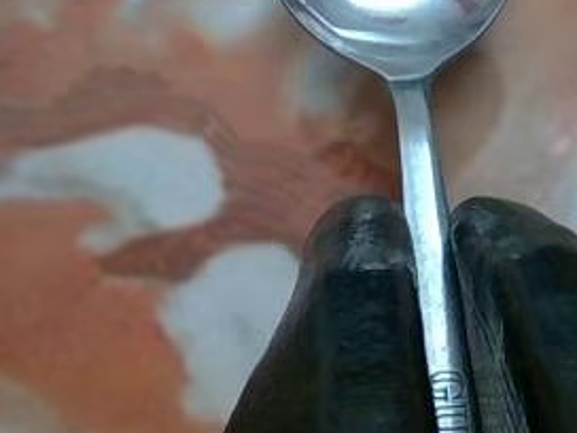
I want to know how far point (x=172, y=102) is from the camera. 14.7 cm.
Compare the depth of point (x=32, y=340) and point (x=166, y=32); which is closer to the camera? Point (x=32, y=340).
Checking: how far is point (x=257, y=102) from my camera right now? 14.4 cm.
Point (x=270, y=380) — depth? 7.3 cm.
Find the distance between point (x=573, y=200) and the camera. 12.3 cm.
